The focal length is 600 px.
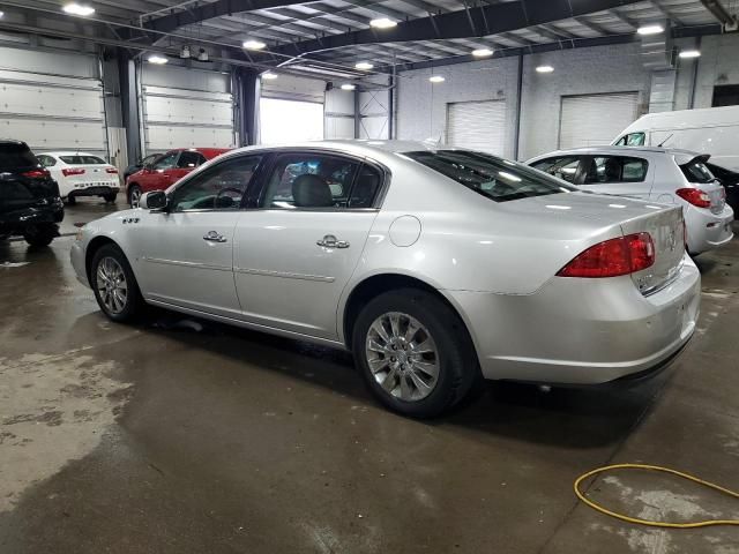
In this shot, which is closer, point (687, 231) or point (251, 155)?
point (251, 155)

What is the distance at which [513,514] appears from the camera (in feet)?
7.70

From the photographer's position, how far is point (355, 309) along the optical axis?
130 inches

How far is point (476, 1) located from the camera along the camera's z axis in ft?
47.0

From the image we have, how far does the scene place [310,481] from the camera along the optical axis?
2.57 metres

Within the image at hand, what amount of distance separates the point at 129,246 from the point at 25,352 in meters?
1.03

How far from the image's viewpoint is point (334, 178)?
3459mm

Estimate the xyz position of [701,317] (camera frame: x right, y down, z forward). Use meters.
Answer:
(2.84, 0.35, 5.11)

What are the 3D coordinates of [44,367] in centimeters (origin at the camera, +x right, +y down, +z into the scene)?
(-215, 60, 395)

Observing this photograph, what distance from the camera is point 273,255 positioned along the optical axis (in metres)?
3.54

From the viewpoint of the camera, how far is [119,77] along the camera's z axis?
64.1 ft

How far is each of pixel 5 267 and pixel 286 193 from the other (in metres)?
5.67

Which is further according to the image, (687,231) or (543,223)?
(687,231)

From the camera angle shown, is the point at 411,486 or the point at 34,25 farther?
the point at 34,25

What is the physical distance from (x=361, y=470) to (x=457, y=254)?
1.08 m

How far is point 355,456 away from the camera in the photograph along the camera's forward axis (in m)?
2.79

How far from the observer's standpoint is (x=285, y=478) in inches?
102

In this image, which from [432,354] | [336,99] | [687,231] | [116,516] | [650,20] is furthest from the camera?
[336,99]

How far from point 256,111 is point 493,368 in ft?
70.0

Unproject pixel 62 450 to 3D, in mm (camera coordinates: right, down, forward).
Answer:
(-1465, 830, 2850)

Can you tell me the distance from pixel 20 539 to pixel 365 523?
127cm

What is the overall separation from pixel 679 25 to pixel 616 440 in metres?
17.2

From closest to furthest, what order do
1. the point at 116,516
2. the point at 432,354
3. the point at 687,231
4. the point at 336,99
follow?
the point at 116,516 → the point at 432,354 → the point at 687,231 → the point at 336,99
